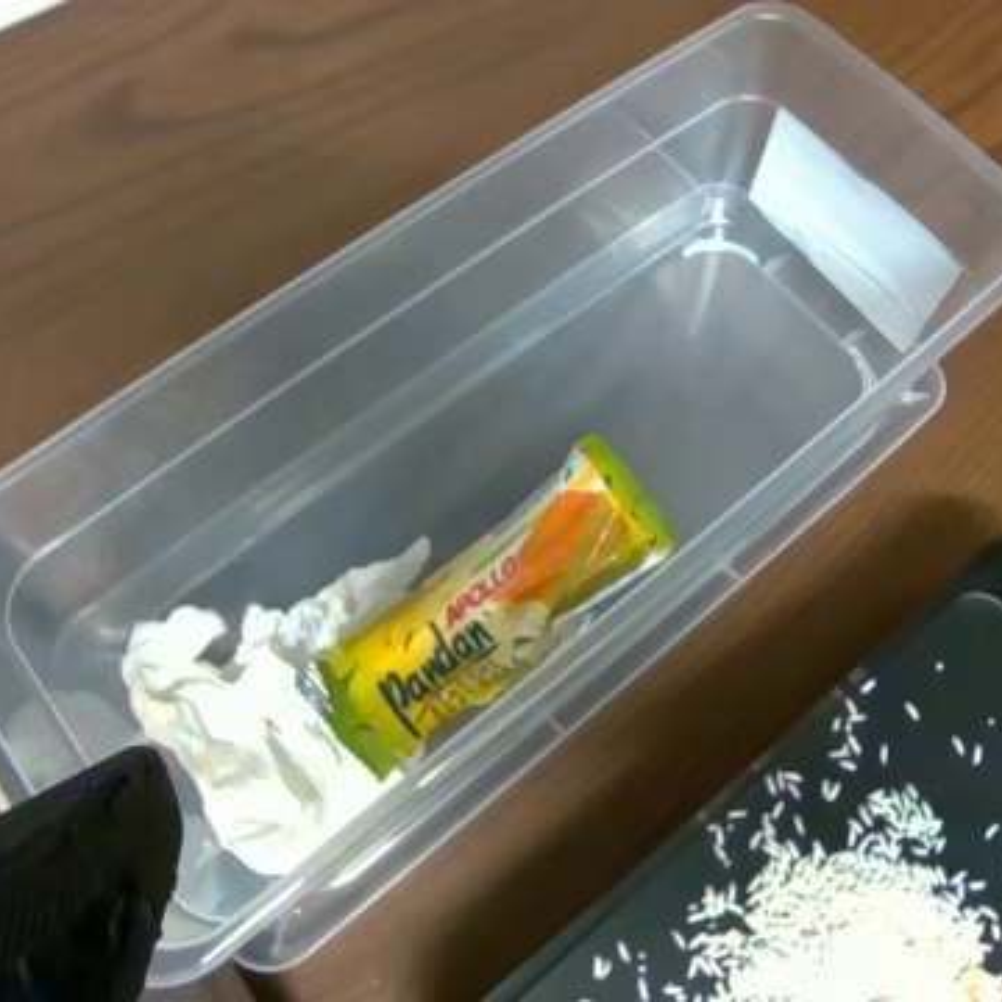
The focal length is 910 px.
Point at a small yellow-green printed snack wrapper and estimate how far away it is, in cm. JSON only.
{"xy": [455, 644], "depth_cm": 30.0}
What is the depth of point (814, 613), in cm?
33.3
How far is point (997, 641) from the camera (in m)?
0.326
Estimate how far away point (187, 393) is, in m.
0.249
